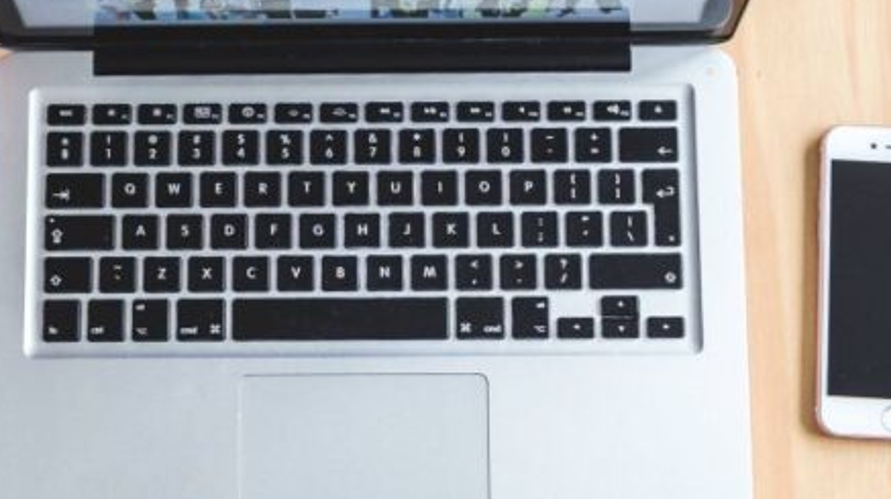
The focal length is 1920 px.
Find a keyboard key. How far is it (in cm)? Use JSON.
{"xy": [341, 320], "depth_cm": 83.8}
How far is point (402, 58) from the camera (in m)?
0.85
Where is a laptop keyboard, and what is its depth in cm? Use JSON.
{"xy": [359, 220], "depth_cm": 84.1}
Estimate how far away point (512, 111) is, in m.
0.84
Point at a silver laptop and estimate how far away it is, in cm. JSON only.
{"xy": [359, 182], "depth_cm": 84.2}
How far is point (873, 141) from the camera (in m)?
0.85
